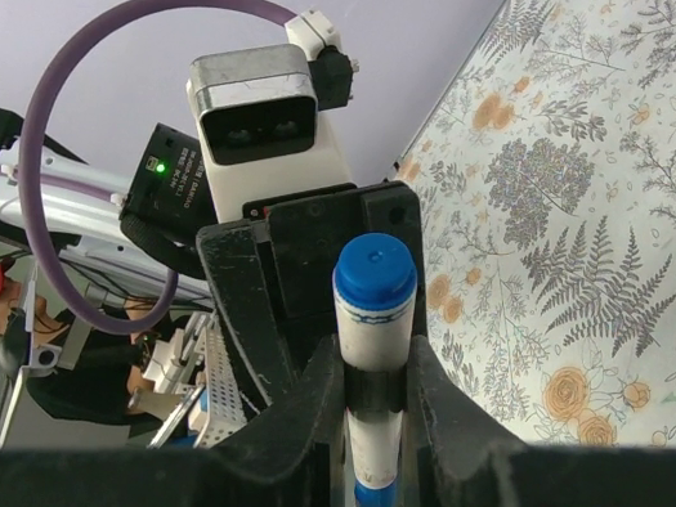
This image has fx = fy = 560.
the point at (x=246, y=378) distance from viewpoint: 22.0 cm.
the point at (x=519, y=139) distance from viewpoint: 55.7 cm.
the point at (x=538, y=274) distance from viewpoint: 45.9 cm.
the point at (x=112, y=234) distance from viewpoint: 41.1 cm.
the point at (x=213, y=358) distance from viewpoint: 101.8 cm.
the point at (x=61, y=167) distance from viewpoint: 42.1 cm.
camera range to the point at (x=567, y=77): 52.7 cm.
